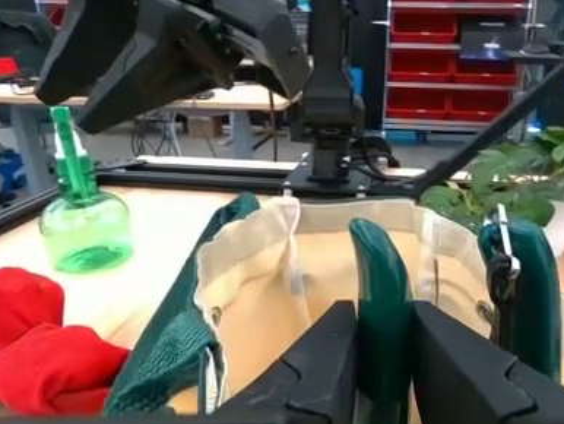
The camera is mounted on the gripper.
If this photo were printed as a transparency, would the glove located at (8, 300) appear on the left or right when viewed face-down? -> Right
To centre the glove in the next shot, should the wrist yaw right or left? -> Left
